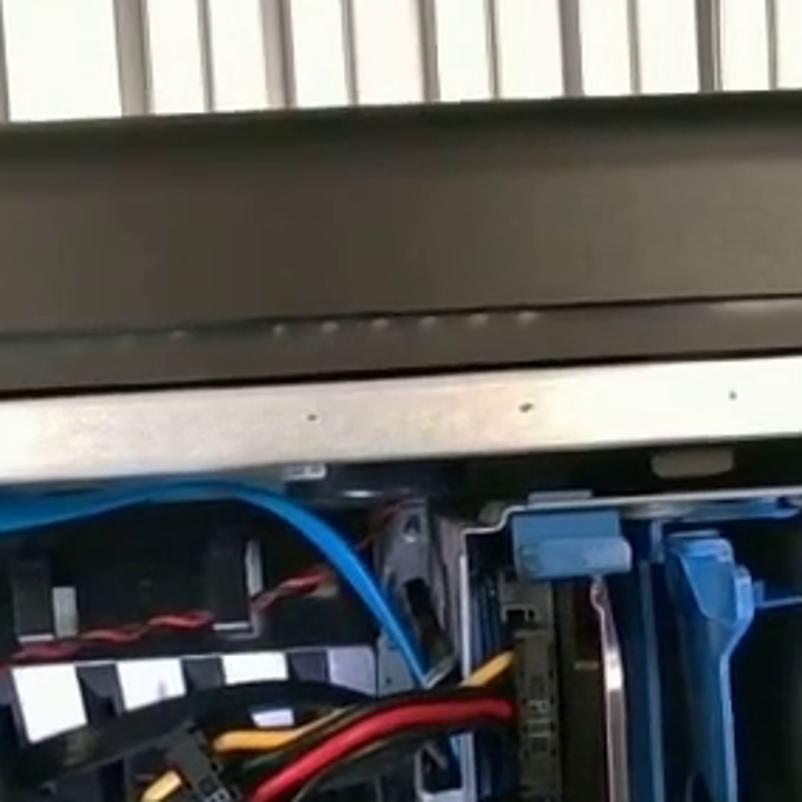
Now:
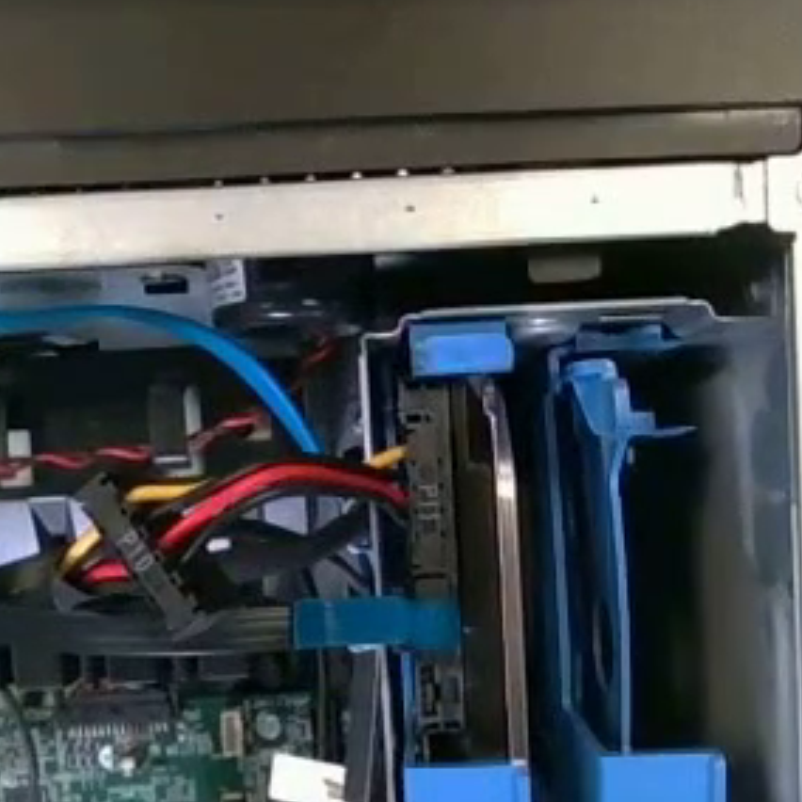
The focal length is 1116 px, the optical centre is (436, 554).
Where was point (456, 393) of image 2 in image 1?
[560, 585]
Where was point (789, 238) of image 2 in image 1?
out of view
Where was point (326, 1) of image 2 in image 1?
[431, 175]
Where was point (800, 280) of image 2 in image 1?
out of view
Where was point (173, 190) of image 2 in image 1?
[258, 389]
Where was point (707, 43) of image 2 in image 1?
out of view
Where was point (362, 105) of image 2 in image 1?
[473, 293]
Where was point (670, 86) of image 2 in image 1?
out of view
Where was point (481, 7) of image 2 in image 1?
[606, 181]
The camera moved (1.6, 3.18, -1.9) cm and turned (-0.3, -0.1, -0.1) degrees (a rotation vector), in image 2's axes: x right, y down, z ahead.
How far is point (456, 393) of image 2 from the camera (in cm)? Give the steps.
Same point in image 1: (560, 585)
Lens distortion: small
With the camera's turn undone = (560, 585) rotated by (0.3, 0.1, 0.1) degrees = (562, 579)
Parallax in y = 579 − 393 = 186 px
Pixels from centre = 579 − 554 = 25 px
Depth = (focal length × move down − pixels from centre × move ahead) / parallax = (1116 × 3.18 − 25 × (-1.9)) / 186 = (3548.88 − (-47.5)) / 186 = 3596.38 / 186 = 19.3 cm
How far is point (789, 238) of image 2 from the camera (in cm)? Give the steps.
Same point in image 1: out of view, so can't triangulate
Estimated depth ≈ 17.3 cm
